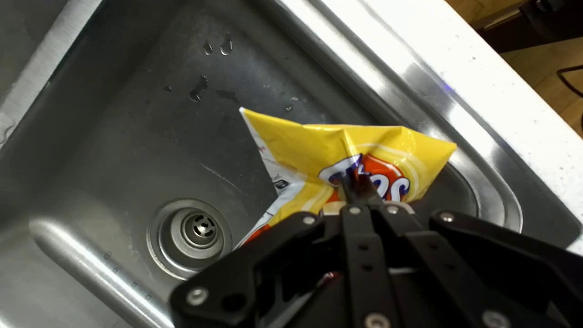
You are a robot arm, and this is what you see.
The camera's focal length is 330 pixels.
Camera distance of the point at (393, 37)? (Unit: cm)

26.4 cm

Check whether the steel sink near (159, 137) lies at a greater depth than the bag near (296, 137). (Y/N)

Y

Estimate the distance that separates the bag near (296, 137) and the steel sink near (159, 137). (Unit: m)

0.284 m

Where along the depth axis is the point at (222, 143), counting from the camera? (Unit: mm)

398 mm

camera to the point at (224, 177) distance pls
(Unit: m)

0.408 m

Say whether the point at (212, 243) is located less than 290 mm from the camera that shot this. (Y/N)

N

